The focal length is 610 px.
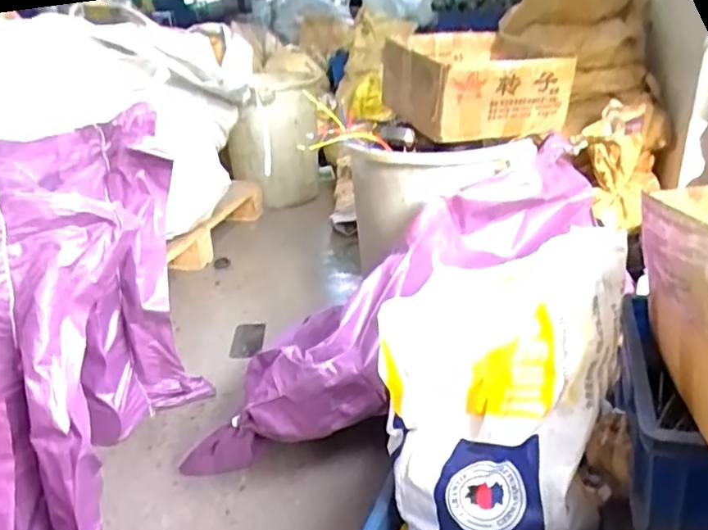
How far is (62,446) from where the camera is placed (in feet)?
2.514

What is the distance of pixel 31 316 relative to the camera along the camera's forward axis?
0.775 metres

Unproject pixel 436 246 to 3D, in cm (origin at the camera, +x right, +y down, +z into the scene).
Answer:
(15.6, -3.6, 115.3)

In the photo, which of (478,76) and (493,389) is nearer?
(493,389)

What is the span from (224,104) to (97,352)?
1.050 m

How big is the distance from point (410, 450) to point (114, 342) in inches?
23.18

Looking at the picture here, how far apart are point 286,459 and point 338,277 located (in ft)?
2.676

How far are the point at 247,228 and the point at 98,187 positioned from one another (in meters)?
1.099

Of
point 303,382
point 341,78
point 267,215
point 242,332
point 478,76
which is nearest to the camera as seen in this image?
point 303,382

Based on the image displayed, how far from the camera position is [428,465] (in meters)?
0.758

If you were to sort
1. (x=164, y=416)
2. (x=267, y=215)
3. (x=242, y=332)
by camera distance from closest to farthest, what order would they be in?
(x=164, y=416)
(x=242, y=332)
(x=267, y=215)

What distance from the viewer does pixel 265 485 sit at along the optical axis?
105.0cm

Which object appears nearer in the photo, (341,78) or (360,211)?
(360,211)

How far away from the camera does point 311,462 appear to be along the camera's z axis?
1.077 m

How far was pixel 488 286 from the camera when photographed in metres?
0.677

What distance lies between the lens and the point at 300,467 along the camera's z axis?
107.7 centimetres

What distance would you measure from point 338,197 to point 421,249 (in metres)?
1.159

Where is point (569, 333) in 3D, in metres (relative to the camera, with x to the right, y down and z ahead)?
(0.235, 0.075, 0.664)

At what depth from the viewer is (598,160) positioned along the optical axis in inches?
60.37

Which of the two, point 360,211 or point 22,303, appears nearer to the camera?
point 22,303

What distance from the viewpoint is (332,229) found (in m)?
1.992

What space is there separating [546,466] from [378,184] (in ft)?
2.245

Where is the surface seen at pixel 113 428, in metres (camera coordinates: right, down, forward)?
(-0.446, 0.302, 1.133)
